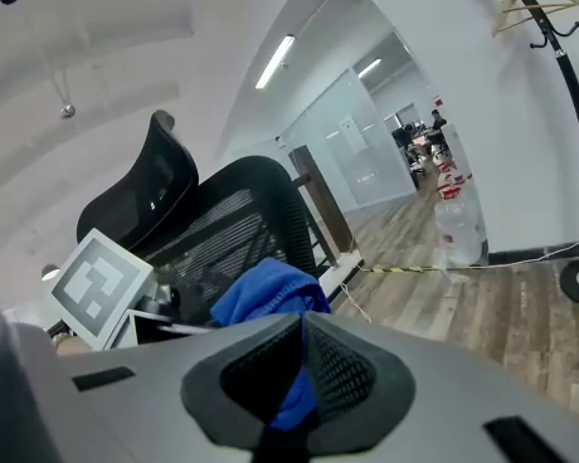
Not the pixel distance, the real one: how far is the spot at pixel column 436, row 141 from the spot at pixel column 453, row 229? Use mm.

4590 mm

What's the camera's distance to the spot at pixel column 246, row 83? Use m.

1.586 m

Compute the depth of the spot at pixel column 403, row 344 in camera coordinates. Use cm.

6.4 cm

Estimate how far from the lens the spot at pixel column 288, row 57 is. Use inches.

94.6 in

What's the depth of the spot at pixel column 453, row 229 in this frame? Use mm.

938 mm

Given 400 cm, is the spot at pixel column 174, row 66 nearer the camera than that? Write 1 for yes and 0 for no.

1

